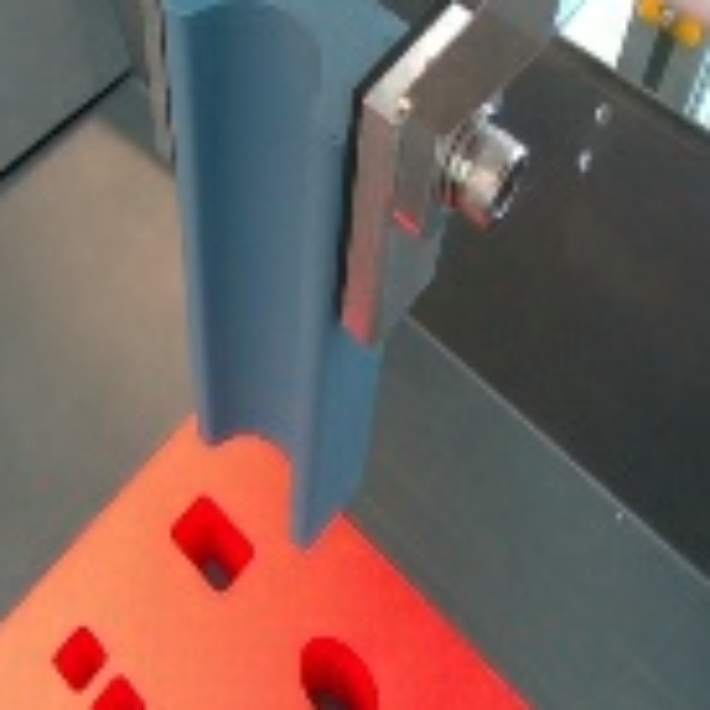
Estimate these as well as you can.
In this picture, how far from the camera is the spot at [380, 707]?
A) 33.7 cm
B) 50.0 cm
A) 33.7 cm
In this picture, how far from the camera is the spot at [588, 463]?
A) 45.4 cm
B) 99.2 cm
A) 45.4 cm
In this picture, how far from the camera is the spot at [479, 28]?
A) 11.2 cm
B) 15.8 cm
A) 11.2 cm
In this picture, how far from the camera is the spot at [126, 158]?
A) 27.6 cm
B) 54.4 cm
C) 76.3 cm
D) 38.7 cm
B) 54.4 cm
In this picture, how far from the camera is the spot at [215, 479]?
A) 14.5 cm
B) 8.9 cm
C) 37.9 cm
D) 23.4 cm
C) 37.9 cm
